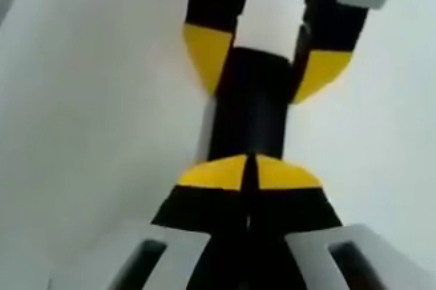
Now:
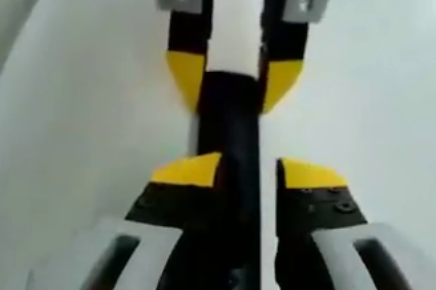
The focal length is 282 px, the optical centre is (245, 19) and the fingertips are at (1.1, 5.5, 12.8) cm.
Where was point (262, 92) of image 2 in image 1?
[297, 80]
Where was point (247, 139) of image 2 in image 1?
[272, 128]
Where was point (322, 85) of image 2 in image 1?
[360, 85]
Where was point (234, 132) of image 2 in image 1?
[258, 118]
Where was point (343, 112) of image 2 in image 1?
[379, 114]
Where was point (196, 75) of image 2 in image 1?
[218, 55]
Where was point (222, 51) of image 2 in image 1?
[253, 26]
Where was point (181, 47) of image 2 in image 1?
[203, 21]
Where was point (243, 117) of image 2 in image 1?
[271, 104]
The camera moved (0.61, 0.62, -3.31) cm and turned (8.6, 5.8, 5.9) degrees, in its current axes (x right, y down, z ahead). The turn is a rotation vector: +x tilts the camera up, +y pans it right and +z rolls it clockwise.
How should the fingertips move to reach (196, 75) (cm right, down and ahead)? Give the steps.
In image 1: (218, 55)
Lens distortion: small
Corrected for the turn = (218, 55) rotated by (-8.6, -5.8, -5.9) degrees = (194, 104)
Shift in y = 104 - 75 = 29 px
Pixels from centre = 104 - 19 = 85 px
Depth = (focal length * move down - pixels from centre * move ahead) / shift = (282 * 0.62 - 85 * (-3.31)) / 29 = (174.84 - (-281.35)) / 29 = 456.19 / 29 = 15.7 cm
Right of the camera = (x - centre x) * depth / focal length = (196 - 245) * 15.7 / 282 = -2.7 cm
Down from the camera = (y - centre y) * depth / focal length = (75 - 19) * 15.7 / 282 = 3.1 cm
From the fingertips = (right, down, depth) - fingertips = (-2.7, 3.1, 15.7) - (1.1, 5.5, 12.8) = (-3.8, -2.4, 2.9) cm
If I closed now, would that point be between the fingertips? no
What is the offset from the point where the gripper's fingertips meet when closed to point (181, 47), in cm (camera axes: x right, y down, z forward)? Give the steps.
In image 1: (203, 21)
Lens distortion: small
Corrected for the turn = (203, 21) rotated by (-8.6, -5.8, -5.9) degrees = (175, 70)
Shift in y = 70 - 47 = 23 px
Pixels from centre = 70 - 19 = 51 px
Depth = (focal length * move down - pixels from centre * move ahead) / shift = (282 * 0.62 - 51 * (-3.31)) / 23 = (174.84 - (-168.81)) / 23 = 343.65 / 23 = 14.9 cm
Right of the camera = (x - centre x) * depth / focal length = (181 - 245) * 14.9 / 282 = -3.4 cm
Down from the camera = (y - centre y) * depth / focal length = (47 - 19) * 14.9 / 282 = 1.5 cm
From the fingertips = (right, down, depth) - fingertips = (-3.4, 1.5, 14.9) - (1.1, 5.5, 12.8) = (-4.5, -4.0, 2.1) cm
If I closed now, would that point be between the fingertips? no
